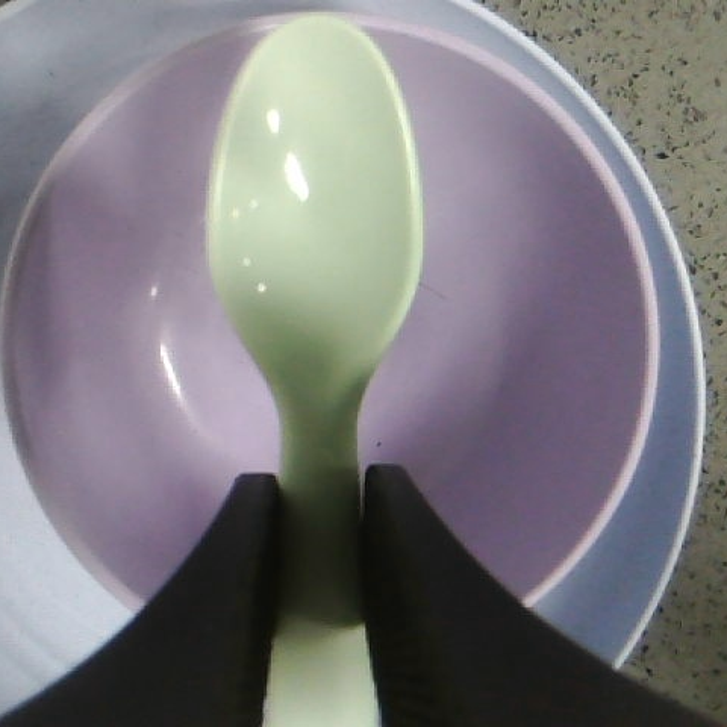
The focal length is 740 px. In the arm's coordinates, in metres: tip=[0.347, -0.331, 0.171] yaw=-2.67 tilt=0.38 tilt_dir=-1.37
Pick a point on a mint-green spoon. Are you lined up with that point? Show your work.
Mint-green spoon: pixel (314, 193)
Where the gripper would land: (320, 515)
Gap right in the picture ~ -0.001 m
Gap up in the picture ~ 0.052 m
Picture right, in the arm's axes = (cos(yaw), sin(yaw)) = (cos(-2.67), sin(-2.67)) = (-0.891, -0.454)
Picture up, in the arm's axes = (-sin(yaw), cos(yaw)) = (0.454, -0.891)
Move = gap right * picture right + gap up * picture up = -0.001 * (-0.891, -0.454) + 0.052 * (0.454, -0.891) = (0.024, -0.046) m
New position = tip + move = (0.347, -0.331) + (0.024, -0.046) = (0.371, -0.377) m
Distance to move = sqrt(0.024**2 + (-0.046)**2) = 0.052 m
Lined up (within 0.02 m)? 0.052 >= 0.02, so no
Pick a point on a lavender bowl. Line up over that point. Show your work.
Lavender bowl: pixel (509, 397)
Where the gripper would land: (320, 515)
Gap right in the picture ~ 0.059 m
Gap up in the picture ~ 0.012 m
Picture right, in the arm's axes = (cos(yaw), sin(yaw)) = (cos(-2.67), sin(-2.67)) = (-0.891, -0.454)
Picture up, in the arm's axes = (-sin(yaw), cos(yaw)) = (0.454, -0.891)
Move = gap right * picture right + gap up * picture up = 0.059 * (-0.891, -0.454) + 0.012 * (0.454, -0.891) = (-0.047, -0.037) m
New position = tip + move = (0.347, -0.331) + (-0.047, -0.037) = (0.300, -0.368) m
Distance to move = sqrt((-0.047)**2 + (-0.037)**2) = 0.060 m
Lined up before the move (within 0.02 m)? 0.060 >= 0.02, so no
